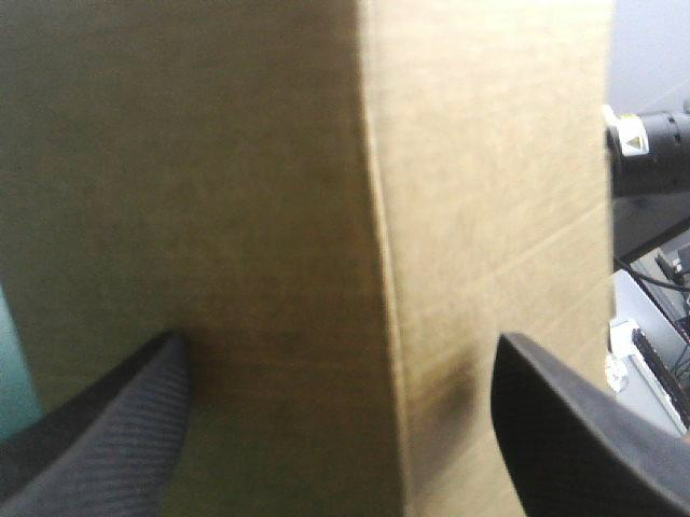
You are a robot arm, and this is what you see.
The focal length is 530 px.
Estimate, in the real 3D scene, the distance from the surface at (28,37) to the surface at (401,193). (Unit: metres)
0.090 m
which one closer to camera, the surface at (557,227) or the surface at (401,193)?
the surface at (401,193)
From where the camera stands, is the surface at (28,37) or the surface at (303,159) closer?
the surface at (303,159)
I want to know how far the surface at (415,87) is from the camera. (Unit: metres)
0.100 m
Let me know the depth of the surface at (239,322). (Unit: metres)
0.115 m
